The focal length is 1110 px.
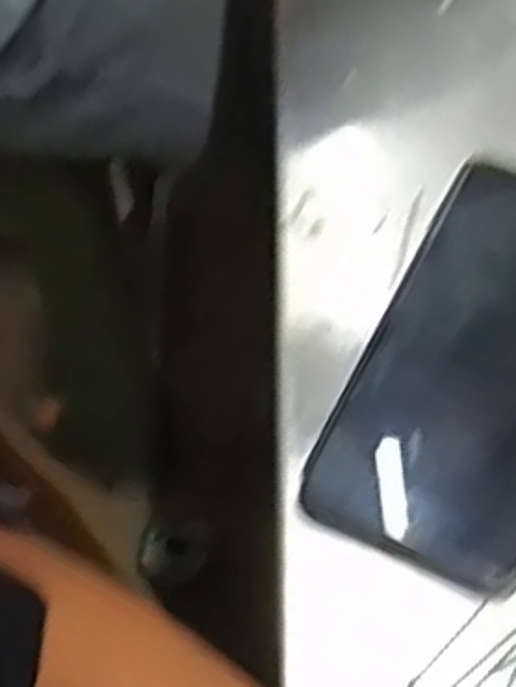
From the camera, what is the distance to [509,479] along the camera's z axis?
370 millimetres

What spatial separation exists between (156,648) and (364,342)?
0.146 meters

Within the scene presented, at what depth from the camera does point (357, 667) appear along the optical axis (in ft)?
1.095

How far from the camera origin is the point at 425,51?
48.6 centimetres

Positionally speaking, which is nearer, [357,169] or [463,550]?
[463,550]

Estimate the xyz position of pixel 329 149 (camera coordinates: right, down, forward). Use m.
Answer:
(0.028, -0.075, 0.456)

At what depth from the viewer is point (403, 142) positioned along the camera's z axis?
46.1cm

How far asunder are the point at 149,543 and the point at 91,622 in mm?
806

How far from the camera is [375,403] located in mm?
380

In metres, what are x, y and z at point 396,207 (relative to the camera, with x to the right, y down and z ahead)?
(0.054, -0.051, 0.441)

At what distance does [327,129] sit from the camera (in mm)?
462

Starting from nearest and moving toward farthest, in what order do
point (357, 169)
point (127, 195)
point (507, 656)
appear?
1. point (507, 656)
2. point (357, 169)
3. point (127, 195)

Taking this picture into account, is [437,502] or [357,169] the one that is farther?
[357,169]

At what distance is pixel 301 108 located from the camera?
1.528 feet

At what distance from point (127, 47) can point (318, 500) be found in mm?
469

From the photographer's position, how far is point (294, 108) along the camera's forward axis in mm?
466

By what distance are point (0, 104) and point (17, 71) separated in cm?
2.5

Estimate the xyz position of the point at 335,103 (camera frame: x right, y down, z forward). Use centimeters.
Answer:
(3.1, -9.5, 46.9)

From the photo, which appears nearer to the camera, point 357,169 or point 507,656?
point 507,656

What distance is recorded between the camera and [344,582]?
34.7 centimetres

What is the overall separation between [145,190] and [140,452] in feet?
0.930

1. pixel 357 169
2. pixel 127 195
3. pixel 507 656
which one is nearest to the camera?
pixel 507 656

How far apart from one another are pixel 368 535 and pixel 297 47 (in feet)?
0.735
